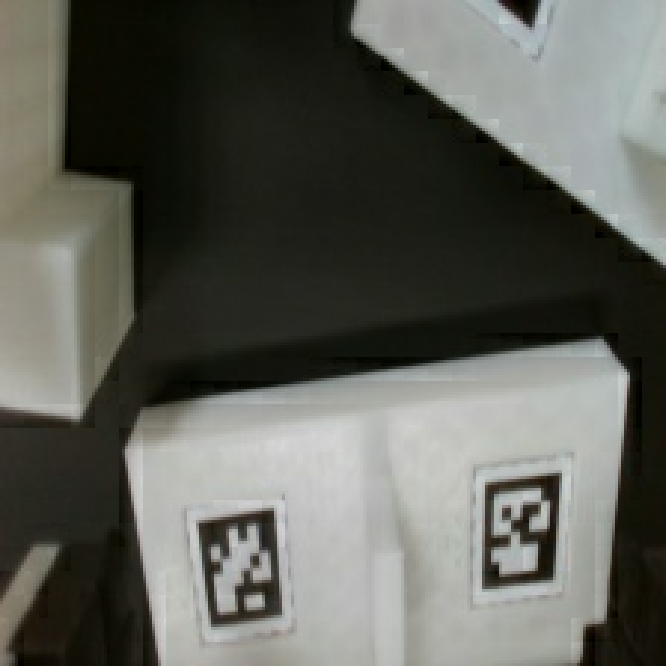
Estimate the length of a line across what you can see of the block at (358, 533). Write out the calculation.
True span ≈ 12.5 cm
Endpoints: (144, 563), (618, 497)
Apparent span = sqrt((618 - 144)^2 + (563 - 497)^2) = 479 px
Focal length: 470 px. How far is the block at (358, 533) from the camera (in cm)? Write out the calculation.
Distance = focal length * true span / apparent span = 470 * 12.5 / 479 = 12.3 cm
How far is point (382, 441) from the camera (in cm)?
11.9
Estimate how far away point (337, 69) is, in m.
0.11
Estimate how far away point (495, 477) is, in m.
0.12
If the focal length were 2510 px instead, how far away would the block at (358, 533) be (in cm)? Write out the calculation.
Distance = focal length * true span / apparent span = 2510 * 12.5 / 479 = 65.5 cm
